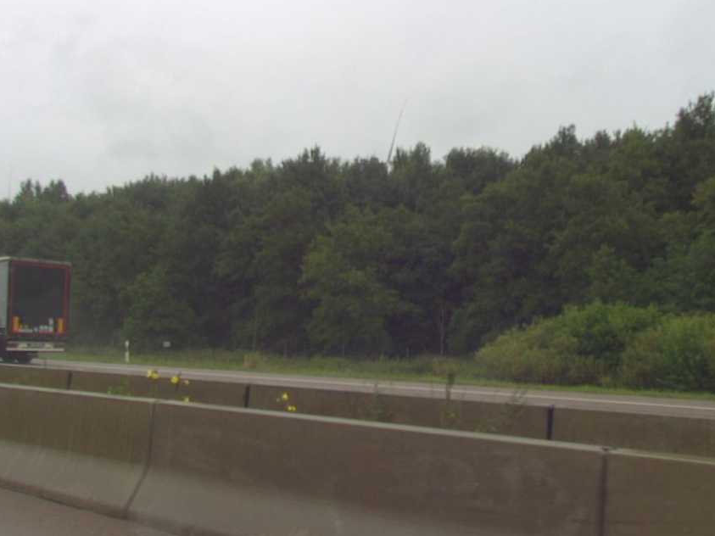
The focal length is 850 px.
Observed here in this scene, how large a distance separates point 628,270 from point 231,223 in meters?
39.1

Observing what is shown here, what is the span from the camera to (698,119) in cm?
5787

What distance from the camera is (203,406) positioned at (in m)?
9.17

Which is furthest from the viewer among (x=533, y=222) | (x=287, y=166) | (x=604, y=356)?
(x=287, y=166)

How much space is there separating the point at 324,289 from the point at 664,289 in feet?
78.5

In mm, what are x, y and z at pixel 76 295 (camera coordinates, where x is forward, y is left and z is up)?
(32486, 10740, -1039)

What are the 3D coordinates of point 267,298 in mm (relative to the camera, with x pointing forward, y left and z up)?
(62787, 6663, -2180)

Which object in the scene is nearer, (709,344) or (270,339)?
(709,344)

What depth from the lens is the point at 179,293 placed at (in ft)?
238

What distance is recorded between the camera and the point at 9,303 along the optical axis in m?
30.9

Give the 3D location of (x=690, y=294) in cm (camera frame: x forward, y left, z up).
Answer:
(4073, -1610, -127)

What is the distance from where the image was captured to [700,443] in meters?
5.70

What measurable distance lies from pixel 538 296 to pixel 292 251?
18.9 metres

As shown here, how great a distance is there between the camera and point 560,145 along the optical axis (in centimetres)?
6338

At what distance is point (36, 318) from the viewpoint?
101ft

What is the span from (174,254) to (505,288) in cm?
3115

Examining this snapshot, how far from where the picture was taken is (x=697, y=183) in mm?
54866

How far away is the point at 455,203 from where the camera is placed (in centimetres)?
6317

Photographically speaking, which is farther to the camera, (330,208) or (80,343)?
(330,208)

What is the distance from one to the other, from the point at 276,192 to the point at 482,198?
71.2ft

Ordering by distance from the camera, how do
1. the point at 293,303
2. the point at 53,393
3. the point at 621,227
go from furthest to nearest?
the point at 293,303 → the point at 621,227 → the point at 53,393

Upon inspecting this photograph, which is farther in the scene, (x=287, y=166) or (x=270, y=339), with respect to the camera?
(x=287, y=166)

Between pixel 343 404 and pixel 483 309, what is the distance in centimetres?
4760
